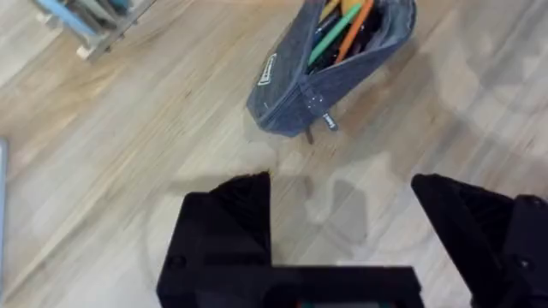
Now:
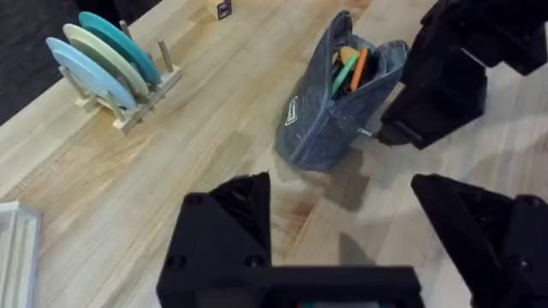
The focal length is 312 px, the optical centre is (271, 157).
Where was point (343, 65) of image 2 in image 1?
[341, 16]
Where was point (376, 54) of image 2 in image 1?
[382, 8]
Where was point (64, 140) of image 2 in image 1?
[27, 62]
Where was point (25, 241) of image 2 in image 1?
out of view
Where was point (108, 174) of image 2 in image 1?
[72, 108]
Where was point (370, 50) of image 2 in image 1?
[377, 1]
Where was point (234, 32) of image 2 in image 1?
out of view
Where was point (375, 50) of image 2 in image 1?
[383, 2]
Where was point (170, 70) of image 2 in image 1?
out of view
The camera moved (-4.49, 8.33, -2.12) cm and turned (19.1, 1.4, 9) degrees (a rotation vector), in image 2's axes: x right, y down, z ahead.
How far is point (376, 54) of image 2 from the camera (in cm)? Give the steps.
Same point in image 1: (382, 8)
Lens distortion: small
Corrected for the turn = (382, 8) rotated by (-19.1, -1.4, -9) degrees = (349, 109)
Disparity in y = 109 - 54 = 55 px
Pixels from centre = 109 - 157 = -48 px
Depth = (focal length * move down - pixels from centre * move ahead) / disparity = (312 * 8.33 - (-48) * (-2.12)) / 55 = (2598.96 - 101.76) / 55 = 2497.2 / 55 = 45.4 cm
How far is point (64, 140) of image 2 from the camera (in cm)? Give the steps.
Same point in image 1: (27, 62)
Lens distortion: small
Corrected for the turn = (27, 62) rotated by (-19.1, -1.4, -9) degrees = (17, 207)
Disparity in y = 207 - 140 = 67 px
Pixels from centre = 207 - 157 = 50 px
Depth = (focal length * move down - pixels from centre * move ahead) / disparity = (312 * 8.33 - 50 * (-2.12)) / 67 = (2598.96 - (-106)) / 67 = 2704.96 / 67 = 40.4 cm
